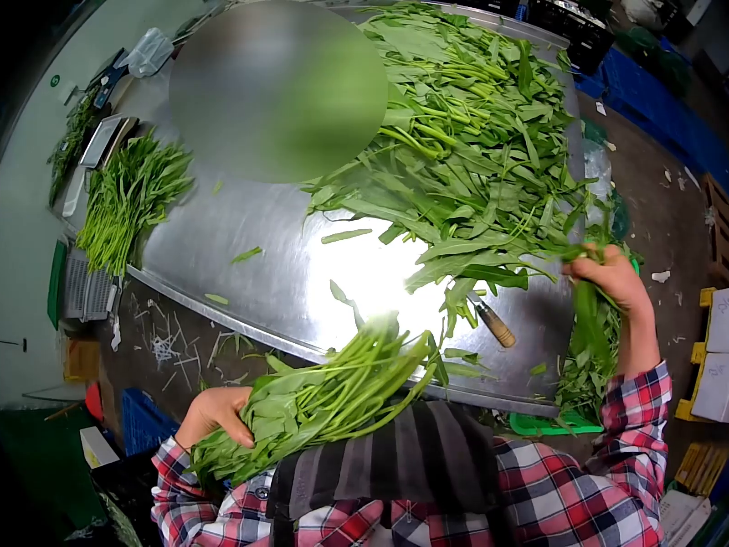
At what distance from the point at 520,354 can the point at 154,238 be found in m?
0.903

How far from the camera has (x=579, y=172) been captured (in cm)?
46.0

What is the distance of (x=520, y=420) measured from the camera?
591mm

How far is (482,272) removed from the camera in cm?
45.5

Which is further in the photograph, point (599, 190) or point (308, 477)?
point (599, 190)

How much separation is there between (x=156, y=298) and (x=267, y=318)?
149.0cm

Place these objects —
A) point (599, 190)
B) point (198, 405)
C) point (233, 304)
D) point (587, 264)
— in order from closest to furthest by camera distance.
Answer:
point (587, 264), point (198, 405), point (233, 304), point (599, 190)

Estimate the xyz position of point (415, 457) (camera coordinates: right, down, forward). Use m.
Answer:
(0.039, 0.157, 0.199)

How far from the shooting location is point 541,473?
0.505 feet

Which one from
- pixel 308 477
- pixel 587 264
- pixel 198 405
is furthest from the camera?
pixel 198 405

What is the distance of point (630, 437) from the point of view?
161 mm

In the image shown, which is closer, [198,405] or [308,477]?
[308,477]

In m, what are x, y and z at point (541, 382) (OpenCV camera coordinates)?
(0.321, 0.204, 0.415)

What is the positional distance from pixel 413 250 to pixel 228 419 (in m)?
0.396

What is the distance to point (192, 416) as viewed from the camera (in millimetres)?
273

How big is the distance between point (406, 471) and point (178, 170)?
31.07 inches

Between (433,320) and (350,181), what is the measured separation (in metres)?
0.303

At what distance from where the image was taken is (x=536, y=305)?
0.440 meters

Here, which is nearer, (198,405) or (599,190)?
(198,405)

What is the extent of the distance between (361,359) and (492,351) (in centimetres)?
29.6

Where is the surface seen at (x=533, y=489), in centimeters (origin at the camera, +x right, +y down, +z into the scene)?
(12.8, 17.4, 14.2)

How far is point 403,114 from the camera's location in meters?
0.384

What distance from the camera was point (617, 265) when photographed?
219 millimetres
